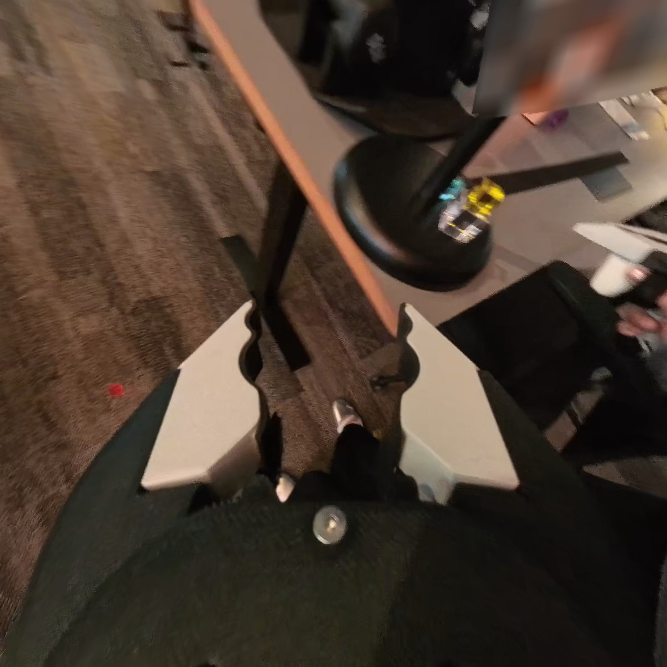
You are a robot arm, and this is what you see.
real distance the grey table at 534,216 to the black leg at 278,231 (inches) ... 20.4
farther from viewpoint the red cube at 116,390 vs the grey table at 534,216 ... red cube
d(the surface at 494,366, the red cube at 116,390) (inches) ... 39.4
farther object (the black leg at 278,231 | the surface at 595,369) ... black leg at 278,231
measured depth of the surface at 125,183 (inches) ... 39.8
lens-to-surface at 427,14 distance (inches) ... 15.4
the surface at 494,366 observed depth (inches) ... 26.4
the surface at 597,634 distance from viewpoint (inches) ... 1.6
